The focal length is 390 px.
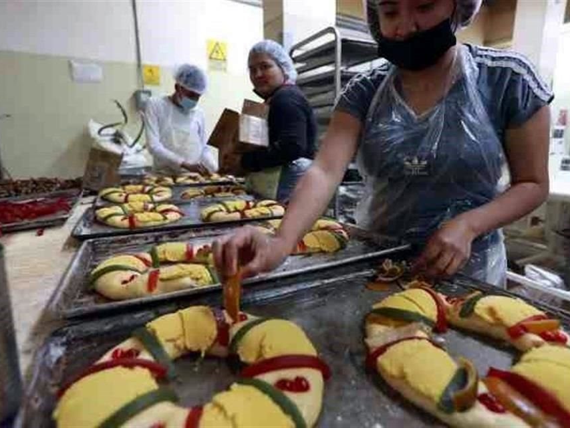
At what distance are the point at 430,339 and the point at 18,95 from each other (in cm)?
396

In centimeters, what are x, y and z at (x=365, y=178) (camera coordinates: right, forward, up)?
(25, 119, 11)

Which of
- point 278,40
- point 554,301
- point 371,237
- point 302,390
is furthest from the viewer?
point 278,40

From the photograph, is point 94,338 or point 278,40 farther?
point 278,40

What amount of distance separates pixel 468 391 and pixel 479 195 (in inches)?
24.6

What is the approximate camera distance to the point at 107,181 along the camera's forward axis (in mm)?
2184

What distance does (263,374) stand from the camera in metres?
0.54

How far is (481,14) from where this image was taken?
5.72 metres

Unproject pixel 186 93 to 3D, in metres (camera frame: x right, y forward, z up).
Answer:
(-0.74, 2.96, 0.91)

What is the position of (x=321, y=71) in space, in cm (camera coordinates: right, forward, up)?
(28, 296, 109)

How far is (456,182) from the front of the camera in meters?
0.95

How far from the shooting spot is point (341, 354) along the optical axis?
63cm

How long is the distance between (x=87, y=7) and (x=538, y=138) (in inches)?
155

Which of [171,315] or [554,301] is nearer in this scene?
[171,315]

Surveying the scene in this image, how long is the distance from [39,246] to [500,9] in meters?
6.82

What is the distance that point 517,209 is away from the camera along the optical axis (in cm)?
86

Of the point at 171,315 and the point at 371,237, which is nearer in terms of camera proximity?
the point at 171,315

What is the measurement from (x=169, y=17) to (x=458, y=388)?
4292 millimetres

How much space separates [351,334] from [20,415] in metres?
0.48

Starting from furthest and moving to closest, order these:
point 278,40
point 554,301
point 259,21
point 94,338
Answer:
point 259,21 → point 278,40 → point 554,301 → point 94,338

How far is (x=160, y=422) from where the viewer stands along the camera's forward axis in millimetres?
463

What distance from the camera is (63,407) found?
1.57 feet

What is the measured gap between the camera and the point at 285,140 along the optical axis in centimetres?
182
